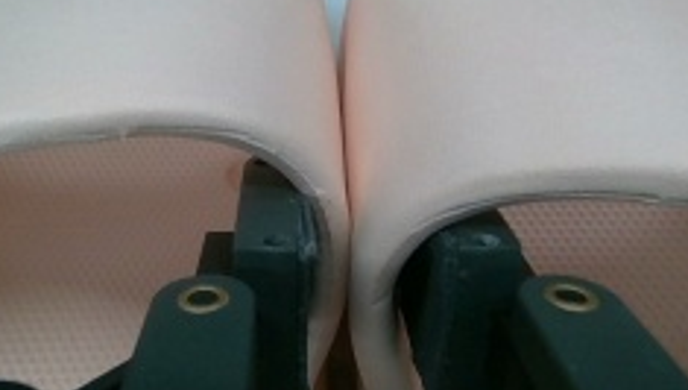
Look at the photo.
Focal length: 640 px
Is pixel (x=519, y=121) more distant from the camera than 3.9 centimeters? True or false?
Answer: true
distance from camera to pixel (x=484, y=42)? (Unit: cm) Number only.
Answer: 9.3
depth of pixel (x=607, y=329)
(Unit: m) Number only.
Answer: 0.065
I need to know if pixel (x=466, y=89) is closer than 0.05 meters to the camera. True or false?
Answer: false
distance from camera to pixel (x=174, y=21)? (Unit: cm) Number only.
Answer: 9.5
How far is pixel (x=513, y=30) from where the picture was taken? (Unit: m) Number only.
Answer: 0.093
